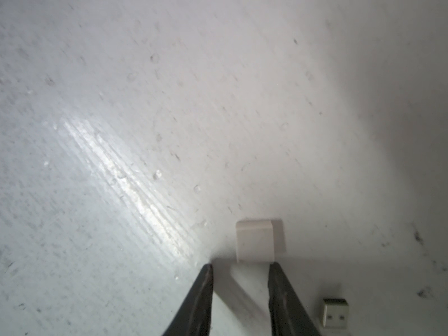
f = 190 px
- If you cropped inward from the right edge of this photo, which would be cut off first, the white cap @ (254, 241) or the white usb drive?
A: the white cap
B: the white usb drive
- B: the white usb drive
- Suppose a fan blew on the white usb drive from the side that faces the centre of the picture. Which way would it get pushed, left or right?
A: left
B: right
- B: right
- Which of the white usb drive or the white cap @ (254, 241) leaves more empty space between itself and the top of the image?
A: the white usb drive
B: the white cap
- A: the white usb drive
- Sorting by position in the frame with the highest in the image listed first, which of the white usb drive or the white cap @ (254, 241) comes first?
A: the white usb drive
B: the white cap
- B: the white cap
